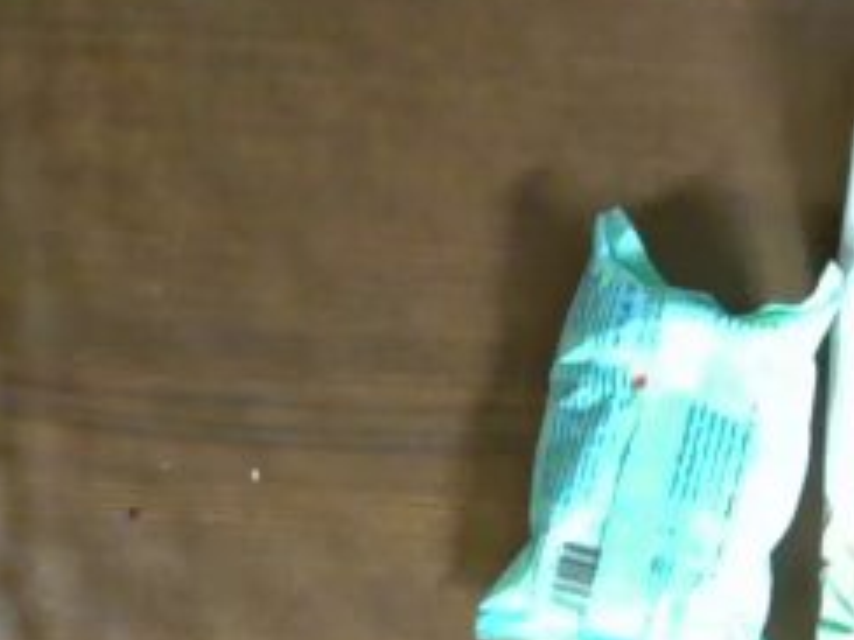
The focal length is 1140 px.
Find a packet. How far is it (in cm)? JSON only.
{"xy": [673, 445], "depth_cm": 30.9}
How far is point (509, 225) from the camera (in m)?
0.34
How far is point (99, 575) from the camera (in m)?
0.33
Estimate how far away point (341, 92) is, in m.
0.34
